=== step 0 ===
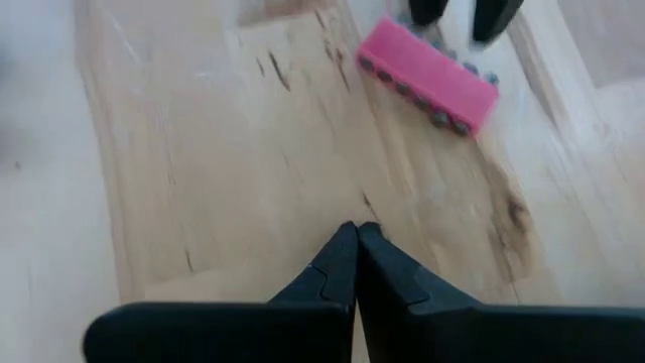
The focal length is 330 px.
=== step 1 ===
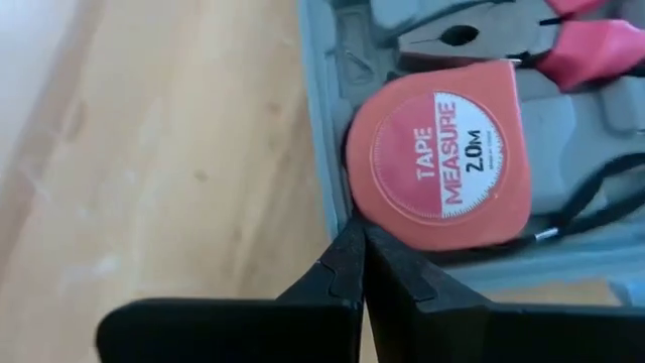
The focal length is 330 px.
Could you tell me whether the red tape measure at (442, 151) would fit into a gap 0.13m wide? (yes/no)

yes

